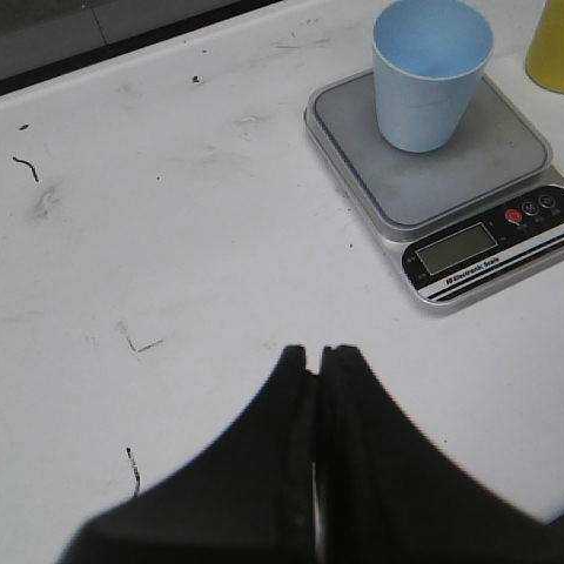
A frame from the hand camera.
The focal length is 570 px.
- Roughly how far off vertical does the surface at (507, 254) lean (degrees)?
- 83 deg
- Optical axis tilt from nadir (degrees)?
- 28 deg
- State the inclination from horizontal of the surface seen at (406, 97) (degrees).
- 80 deg
